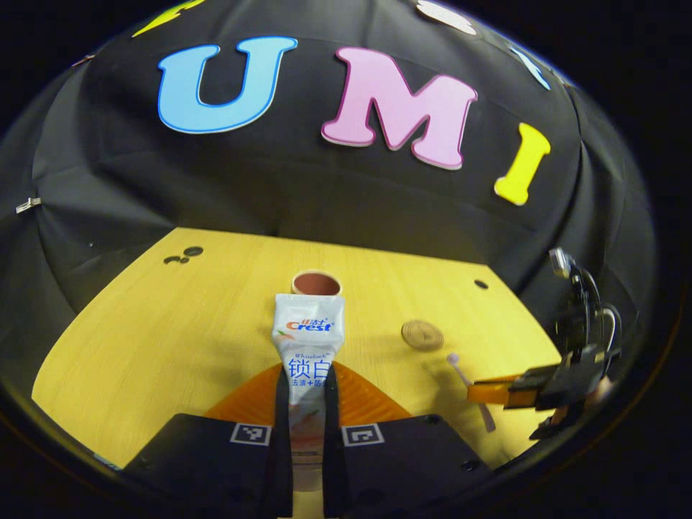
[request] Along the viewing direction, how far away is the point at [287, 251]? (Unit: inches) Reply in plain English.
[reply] It's roughly 23.1 in from the lens.
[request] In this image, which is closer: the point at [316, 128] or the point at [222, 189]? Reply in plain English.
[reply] The point at [316, 128].
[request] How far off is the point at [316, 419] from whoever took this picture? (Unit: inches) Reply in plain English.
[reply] About 3.6 in from the camera.
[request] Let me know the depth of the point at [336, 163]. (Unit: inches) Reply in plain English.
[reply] It's 18.6 in away.
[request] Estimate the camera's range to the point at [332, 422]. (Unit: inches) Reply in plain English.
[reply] 2.9 in.
